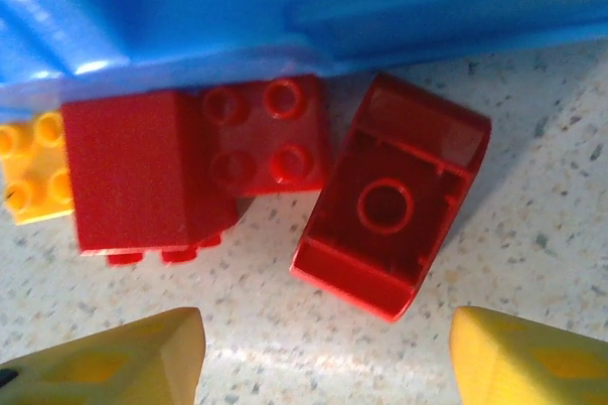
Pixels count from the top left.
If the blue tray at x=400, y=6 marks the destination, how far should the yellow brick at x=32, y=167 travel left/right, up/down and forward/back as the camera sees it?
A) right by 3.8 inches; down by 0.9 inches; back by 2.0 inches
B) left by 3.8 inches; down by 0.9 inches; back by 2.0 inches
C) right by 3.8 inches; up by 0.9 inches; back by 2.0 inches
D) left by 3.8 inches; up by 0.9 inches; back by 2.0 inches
C
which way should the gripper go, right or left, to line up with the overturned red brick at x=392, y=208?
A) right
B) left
A
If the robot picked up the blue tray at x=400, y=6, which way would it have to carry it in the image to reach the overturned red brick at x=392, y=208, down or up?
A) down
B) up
A
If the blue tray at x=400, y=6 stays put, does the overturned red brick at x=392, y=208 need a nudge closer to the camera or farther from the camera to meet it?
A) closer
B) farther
A
